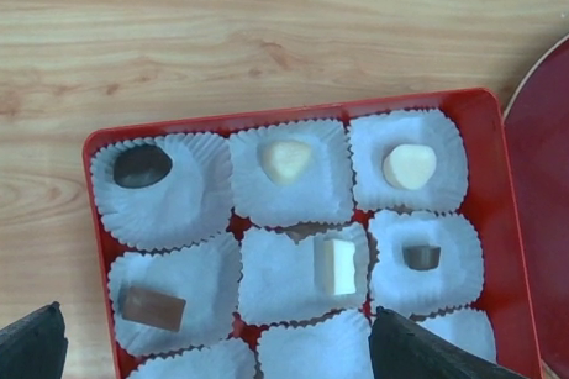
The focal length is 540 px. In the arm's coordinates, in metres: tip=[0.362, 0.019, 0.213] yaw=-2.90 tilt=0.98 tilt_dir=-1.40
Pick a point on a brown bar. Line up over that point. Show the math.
Brown bar: at (152, 309)
Going straight down, the gripper lands at: (183, 309)
Gap right in the image ~ -0.019 m
Gap up in the image ~ -0.001 m
Image right, in the arm's axes = (cos(yaw), sin(yaw)) = (cos(-2.90), sin(-2.90)) = (-0.971, -0.239)
Image up, in the arm's axes = (-sin(yaw), cos(yaw)) = (0.239, -0.971)
Move = gap right * image right + gap up * image up = -0.019 * (-0.971, -0.239) + (-0.001) * (0.239, -0.971) = (0.018, 0.006) m
Target = tip + move = (0.362, 0.019) + (0.018, 0.006) = (0.380, 0.025) m
Length of the move = sqrt(0.018**2 + 0.006**2) = 0.019 m
Lined up before moving (within 0.02 m)? 0.019 < 0.02, so yes
